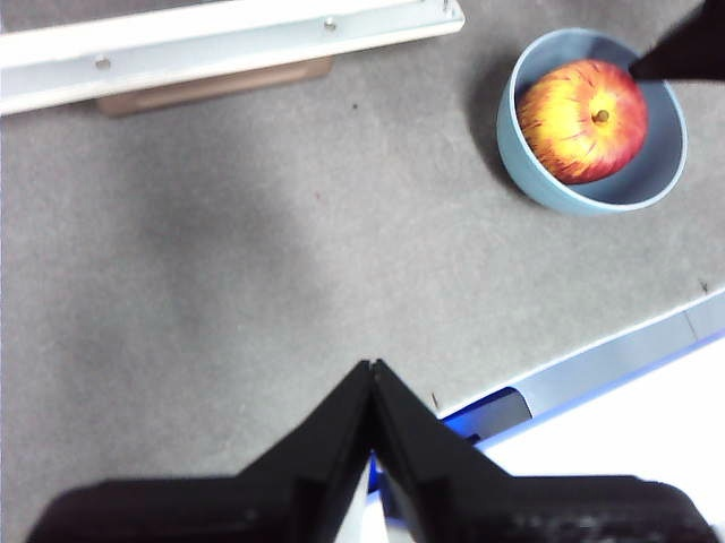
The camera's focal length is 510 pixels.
What's the length of the vector from point (273, 267) to the bowl at pixel (532, 182)? 0.160 m
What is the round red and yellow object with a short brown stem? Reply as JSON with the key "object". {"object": "apple"}
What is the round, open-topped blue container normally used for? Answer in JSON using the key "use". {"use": "holding or serving food"}
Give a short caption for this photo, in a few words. Apple in a blue bowl on a grey table
Seen from the camera, which is farther off, point (113, 75) or the bowl at pixel (532, 182)? the bowl at pixel (532, 182)
